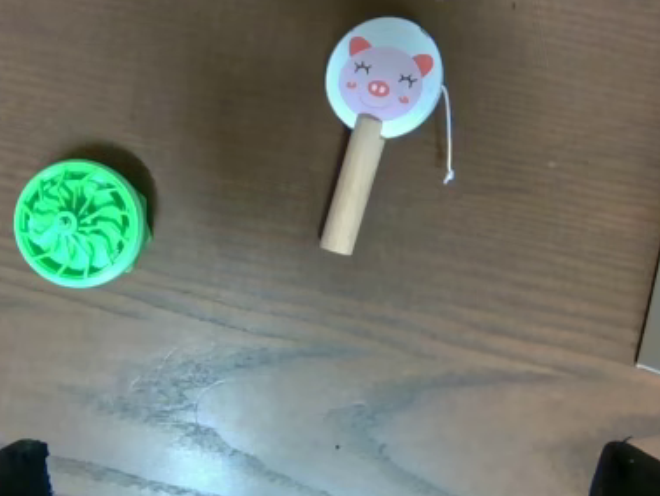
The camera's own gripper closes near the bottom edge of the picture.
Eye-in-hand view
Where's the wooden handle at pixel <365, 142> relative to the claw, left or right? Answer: right
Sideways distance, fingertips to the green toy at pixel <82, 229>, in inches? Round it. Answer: 4 inches left, approximately.
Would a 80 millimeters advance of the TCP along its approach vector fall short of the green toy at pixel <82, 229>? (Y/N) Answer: Y
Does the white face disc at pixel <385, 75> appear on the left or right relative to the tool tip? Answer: For the white face disc at pixel <385, 75>, it's right.
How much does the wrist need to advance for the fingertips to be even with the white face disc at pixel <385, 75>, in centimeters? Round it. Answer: Approximately 18 centimeters.
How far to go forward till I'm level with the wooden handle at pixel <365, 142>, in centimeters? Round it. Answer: I'd say 17 centimeters.
